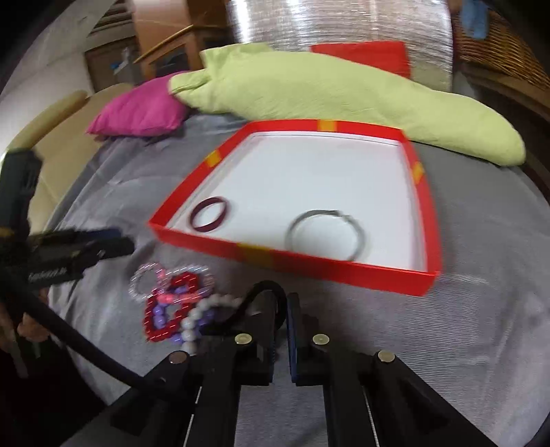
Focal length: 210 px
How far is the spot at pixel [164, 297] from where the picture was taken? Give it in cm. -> 13.9
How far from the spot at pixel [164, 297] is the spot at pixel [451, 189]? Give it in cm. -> 33.6
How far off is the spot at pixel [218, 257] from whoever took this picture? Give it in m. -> 0.185
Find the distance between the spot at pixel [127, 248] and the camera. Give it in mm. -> 161
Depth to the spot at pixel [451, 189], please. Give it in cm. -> 20.1
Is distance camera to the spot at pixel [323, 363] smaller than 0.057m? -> No.
